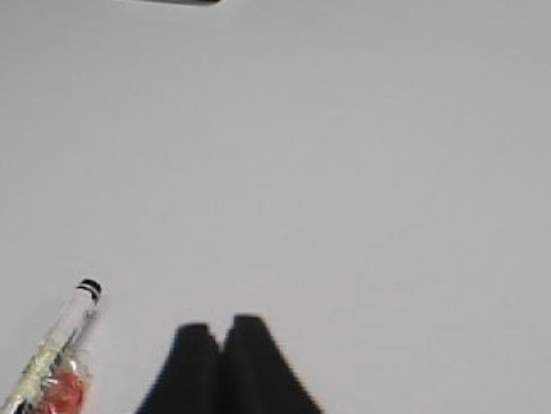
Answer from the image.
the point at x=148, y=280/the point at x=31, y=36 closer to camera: The point at x=148, y=280.
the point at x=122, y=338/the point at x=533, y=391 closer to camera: The point at x=533, y=391.
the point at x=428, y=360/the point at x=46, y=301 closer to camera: The point at x=428, y=360.
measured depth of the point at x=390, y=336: 0.426 meters.
